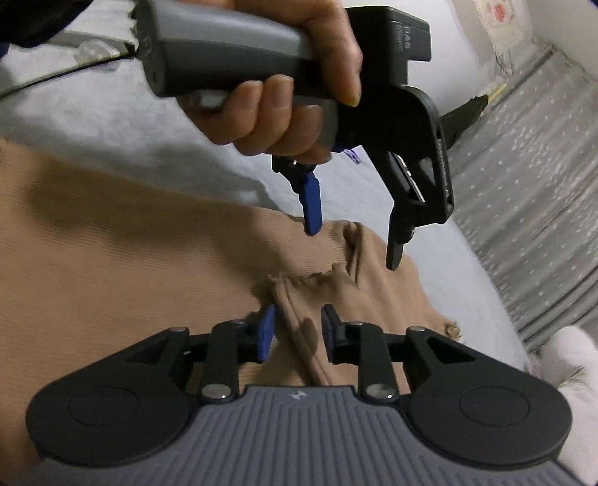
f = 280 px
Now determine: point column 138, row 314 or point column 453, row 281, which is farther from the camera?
It's point column 453, row 281.
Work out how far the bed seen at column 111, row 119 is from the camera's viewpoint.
It's about 0.193 m away.
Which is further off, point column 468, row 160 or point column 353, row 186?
Point column 468, row 160 sits farther back.
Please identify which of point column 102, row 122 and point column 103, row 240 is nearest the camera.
That's point column 103, row 240.
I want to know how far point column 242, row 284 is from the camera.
I'd estimate 0.182 m.
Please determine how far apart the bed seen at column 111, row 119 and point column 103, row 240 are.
It's about 0.141 m.
